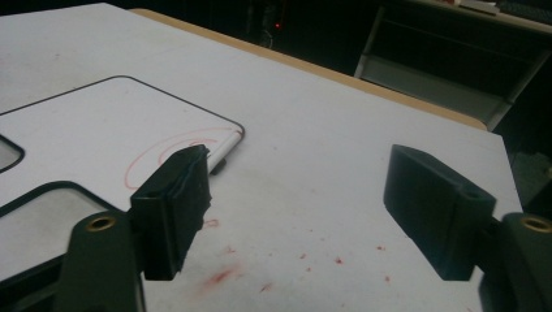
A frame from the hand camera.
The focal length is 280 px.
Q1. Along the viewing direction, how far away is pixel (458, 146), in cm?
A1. Close to 38.1 centimetres.

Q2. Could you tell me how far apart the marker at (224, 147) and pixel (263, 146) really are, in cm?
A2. About 4.7 centimetres.

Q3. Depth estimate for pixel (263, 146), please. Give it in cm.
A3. 31.0 centimetres.

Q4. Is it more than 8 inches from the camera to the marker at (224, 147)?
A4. yes

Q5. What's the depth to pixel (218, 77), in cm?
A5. Somewhere near 42.4 centimetres.

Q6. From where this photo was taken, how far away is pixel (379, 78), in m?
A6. Approximately 1.663 metres.

